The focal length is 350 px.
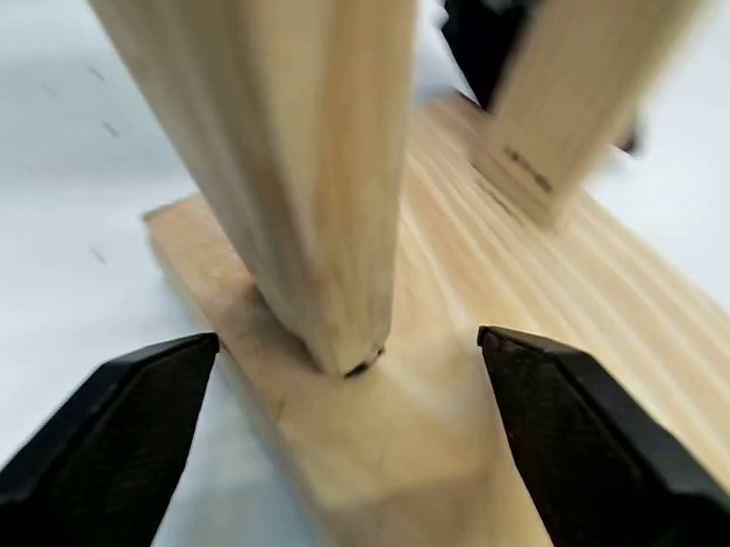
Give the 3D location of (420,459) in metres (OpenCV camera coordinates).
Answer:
(0.014, 0.048, 0.087)

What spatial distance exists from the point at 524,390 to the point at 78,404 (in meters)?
0.087

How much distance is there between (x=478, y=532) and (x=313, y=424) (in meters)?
0.047

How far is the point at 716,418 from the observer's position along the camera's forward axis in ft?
0.348

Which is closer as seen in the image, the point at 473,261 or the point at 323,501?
the point at 323,501

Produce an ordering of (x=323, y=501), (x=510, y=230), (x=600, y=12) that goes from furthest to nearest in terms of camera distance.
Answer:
(x=510, y=230) → (x=600, y=12) → (x=323, y=501)

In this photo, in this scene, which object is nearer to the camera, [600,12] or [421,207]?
[600,12]

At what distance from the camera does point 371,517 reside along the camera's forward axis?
0.258 feet

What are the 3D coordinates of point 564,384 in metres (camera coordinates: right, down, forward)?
(0.037, 0.021, 0.064)

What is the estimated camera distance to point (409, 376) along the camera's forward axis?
0.327 ft

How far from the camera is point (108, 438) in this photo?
57mm

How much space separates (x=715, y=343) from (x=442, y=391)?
0.103 meters

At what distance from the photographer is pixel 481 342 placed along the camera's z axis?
0.103 metres

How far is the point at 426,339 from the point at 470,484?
1.59 inches

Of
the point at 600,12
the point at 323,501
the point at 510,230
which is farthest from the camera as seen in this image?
the point at 510,230

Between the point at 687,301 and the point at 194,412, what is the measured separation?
6.64 inches

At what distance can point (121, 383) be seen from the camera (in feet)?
0.207

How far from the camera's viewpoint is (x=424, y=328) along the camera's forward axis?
0.364ft

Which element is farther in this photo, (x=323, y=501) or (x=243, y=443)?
(x=243, y=443)

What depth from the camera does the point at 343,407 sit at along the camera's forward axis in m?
0.092

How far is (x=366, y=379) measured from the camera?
0.320ft

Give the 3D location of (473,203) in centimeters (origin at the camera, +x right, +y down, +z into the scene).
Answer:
(4.5, -2.9, 14.9)

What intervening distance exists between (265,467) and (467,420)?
62 millimetres
